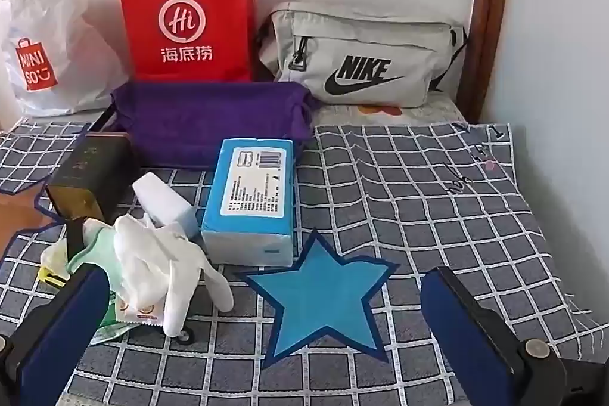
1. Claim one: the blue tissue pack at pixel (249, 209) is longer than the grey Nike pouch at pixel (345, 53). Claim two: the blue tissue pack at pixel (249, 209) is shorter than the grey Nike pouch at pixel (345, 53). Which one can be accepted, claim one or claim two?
Claim two.
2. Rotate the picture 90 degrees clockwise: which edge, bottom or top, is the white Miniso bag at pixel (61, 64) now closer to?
Top.
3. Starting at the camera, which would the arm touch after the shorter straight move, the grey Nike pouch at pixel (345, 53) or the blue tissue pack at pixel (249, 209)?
The blue tissue pack.
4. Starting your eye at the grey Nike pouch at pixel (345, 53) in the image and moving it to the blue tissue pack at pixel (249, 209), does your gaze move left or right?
Left.
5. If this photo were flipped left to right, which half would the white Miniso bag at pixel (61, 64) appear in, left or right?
Right.
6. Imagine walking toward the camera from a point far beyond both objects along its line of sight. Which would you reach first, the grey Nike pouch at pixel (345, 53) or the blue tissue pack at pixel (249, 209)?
The grey Nike pouch.
